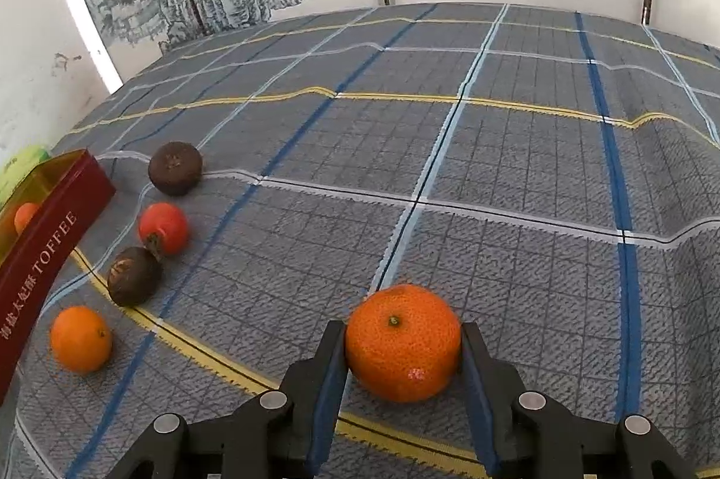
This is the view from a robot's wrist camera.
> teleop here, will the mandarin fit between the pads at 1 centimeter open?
Nope
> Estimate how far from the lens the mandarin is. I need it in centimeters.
Approx. 10.3 centimeters
